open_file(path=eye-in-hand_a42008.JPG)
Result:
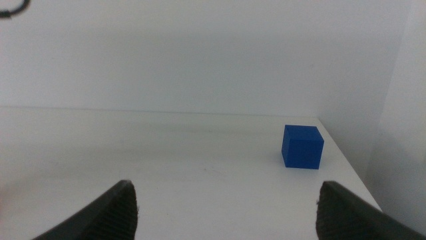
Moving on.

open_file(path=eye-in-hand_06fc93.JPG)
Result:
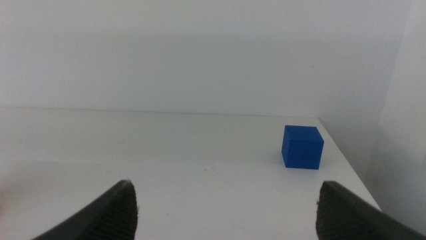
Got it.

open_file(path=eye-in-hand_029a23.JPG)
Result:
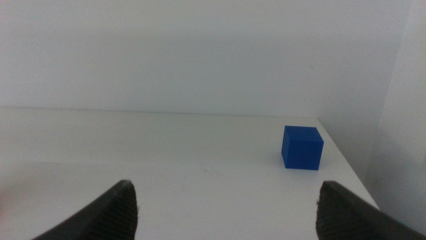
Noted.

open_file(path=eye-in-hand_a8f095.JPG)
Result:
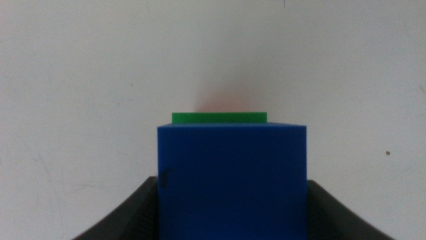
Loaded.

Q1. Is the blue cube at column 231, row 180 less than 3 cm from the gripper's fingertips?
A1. yes

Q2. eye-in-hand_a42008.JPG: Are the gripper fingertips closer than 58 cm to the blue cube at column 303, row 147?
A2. yes

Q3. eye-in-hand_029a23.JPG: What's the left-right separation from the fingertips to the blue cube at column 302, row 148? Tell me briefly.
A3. 13 cm right, more or less.

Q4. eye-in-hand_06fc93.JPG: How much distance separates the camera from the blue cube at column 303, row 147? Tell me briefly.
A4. Depth: 47 cm.

